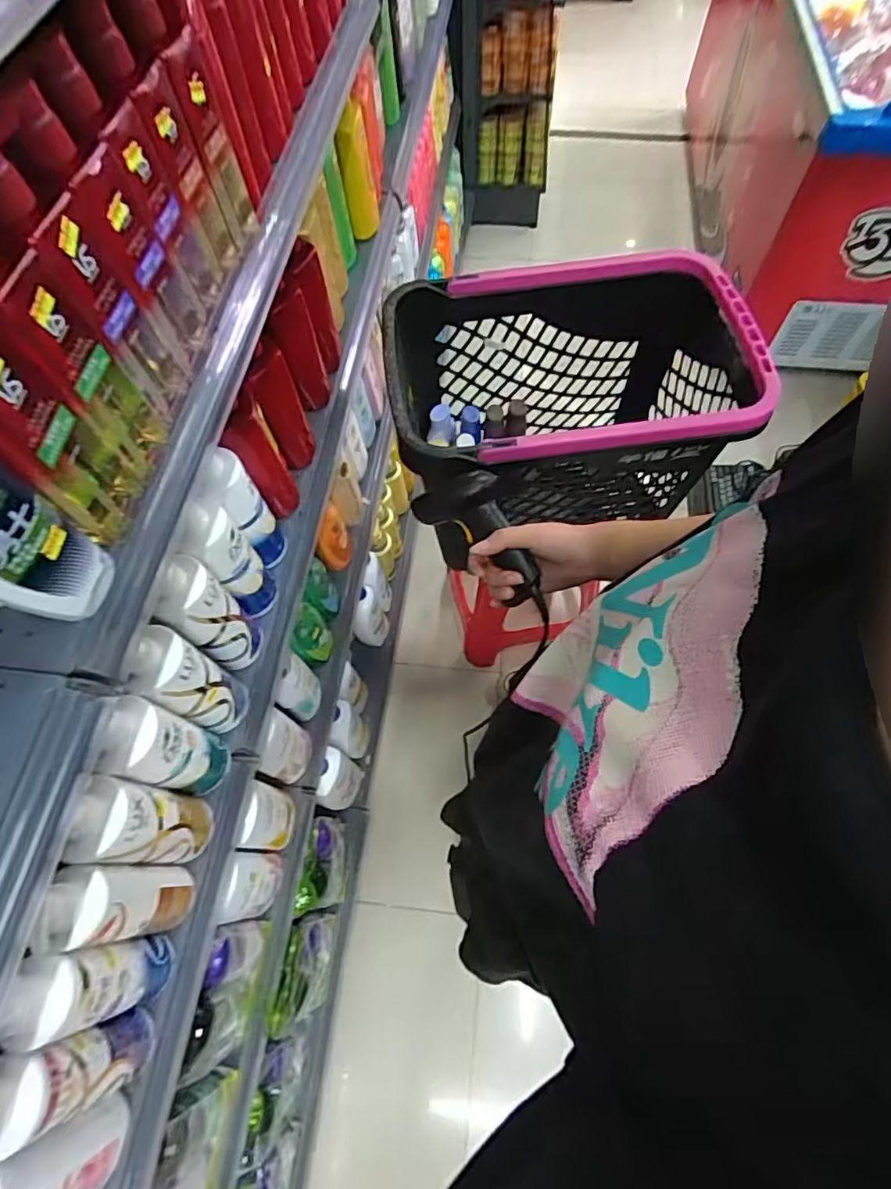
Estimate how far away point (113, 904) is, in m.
0.527
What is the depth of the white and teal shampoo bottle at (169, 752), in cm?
60.6
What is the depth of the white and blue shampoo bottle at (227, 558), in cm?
71.4
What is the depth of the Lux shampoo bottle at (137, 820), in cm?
58.0
